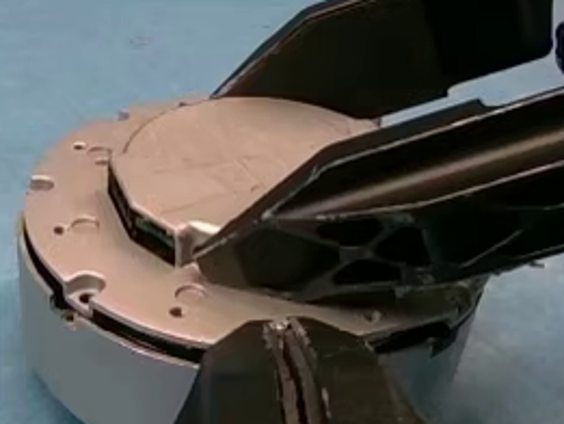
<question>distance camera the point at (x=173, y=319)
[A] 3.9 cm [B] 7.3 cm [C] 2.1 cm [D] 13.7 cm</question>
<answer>D</answer>
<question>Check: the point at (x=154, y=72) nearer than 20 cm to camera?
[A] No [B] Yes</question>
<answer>A</answer>
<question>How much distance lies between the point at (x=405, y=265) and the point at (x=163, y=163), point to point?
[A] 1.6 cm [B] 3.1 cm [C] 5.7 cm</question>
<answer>C</answer>
